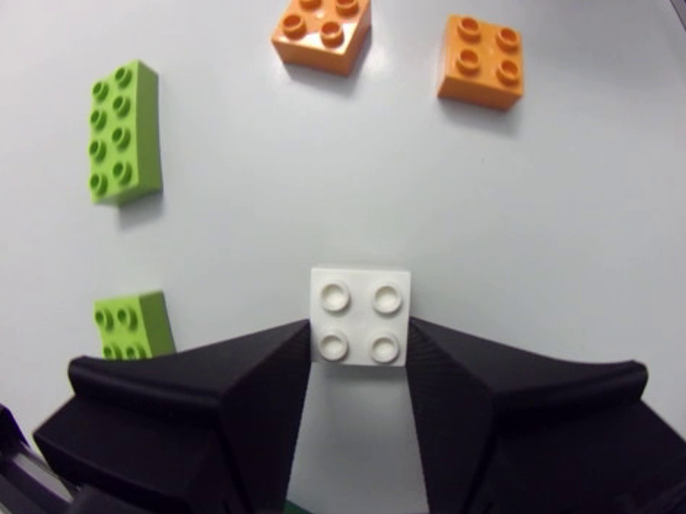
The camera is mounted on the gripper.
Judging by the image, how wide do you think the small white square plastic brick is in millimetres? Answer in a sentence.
The width of the small white square plastic brick is 34 mm.
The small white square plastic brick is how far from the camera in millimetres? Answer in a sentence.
The camera is separated from the small white square plastic brick by 112 mm.
